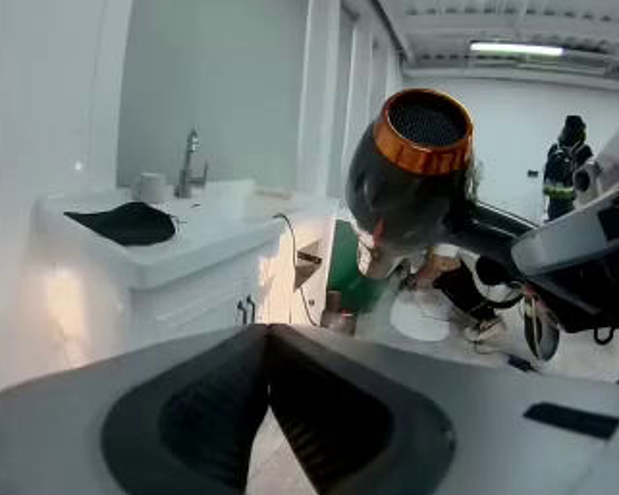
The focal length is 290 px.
1. Please determine whether the bag at x=124, y=224 is closer to the camera than the spot at x=112, y=72. Return a boolean.
True
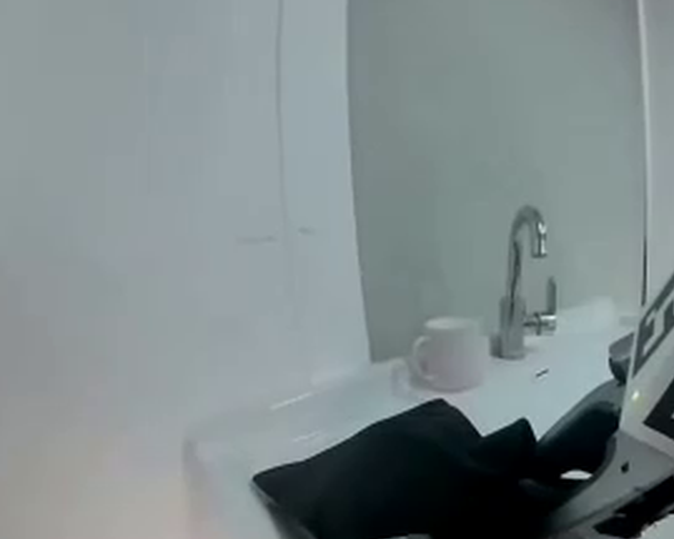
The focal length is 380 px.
2. Please determine whether the spot at x=640, y=166 is closer to the camera than the spot at x=592, y=429. Return a boolean.
False
